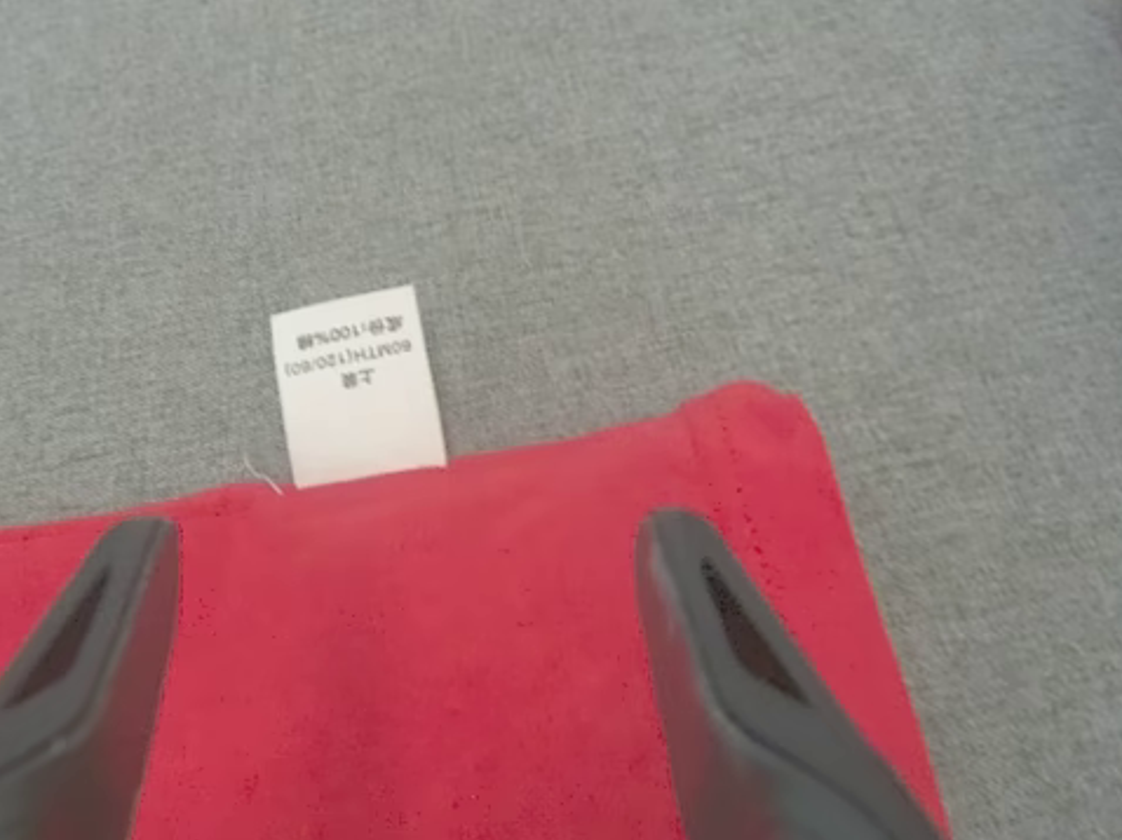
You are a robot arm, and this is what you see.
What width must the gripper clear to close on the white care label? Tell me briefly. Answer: The white care label: about 3 cm.
